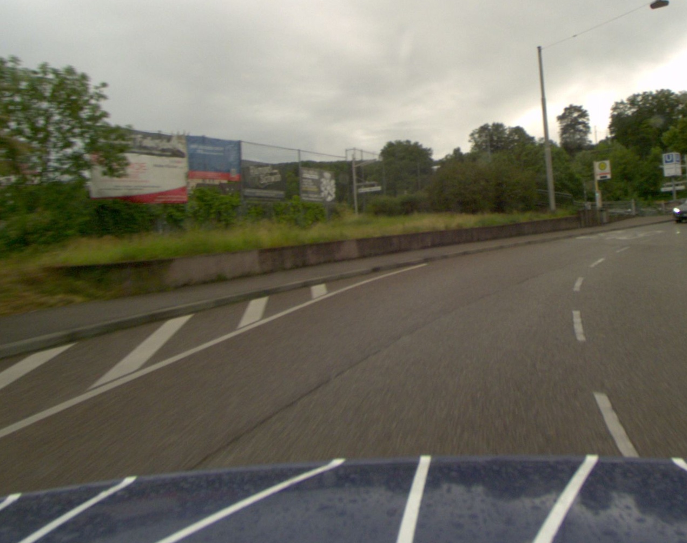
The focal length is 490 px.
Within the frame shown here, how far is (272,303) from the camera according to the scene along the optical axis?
344 inches

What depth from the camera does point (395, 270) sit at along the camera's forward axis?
450 inches

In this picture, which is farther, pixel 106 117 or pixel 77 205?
pixel 77 205

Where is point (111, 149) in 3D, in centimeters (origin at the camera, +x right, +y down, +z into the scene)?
(-737, -412, 1733)

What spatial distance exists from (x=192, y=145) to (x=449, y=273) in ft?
51.6

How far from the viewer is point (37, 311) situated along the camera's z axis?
829 centimetres

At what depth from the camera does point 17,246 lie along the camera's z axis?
1471 centimetres

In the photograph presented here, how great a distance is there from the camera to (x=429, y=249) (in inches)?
621

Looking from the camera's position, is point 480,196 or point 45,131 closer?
point 45,131

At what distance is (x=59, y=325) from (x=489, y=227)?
575 inches

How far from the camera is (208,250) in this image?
10.7 m

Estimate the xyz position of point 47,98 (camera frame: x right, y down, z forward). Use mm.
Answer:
(-9230, -5640, 17057)

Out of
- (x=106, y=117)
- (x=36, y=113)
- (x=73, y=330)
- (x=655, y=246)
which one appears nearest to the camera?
(x=73, y=330)

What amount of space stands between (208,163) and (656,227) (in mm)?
21087

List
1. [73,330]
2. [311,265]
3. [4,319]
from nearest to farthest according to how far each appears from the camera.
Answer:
[73,330] → [4,319] → [311,265]

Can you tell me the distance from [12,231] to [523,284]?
13501 mm

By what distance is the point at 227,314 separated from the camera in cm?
805

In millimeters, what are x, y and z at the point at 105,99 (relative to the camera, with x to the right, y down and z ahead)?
(-7517, -5677, 17000)

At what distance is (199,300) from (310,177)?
20541 millimetres

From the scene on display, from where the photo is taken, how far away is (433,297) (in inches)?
338

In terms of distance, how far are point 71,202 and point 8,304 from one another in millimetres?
9023

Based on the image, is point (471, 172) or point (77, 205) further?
point (471, 172)

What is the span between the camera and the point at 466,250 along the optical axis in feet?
50.9
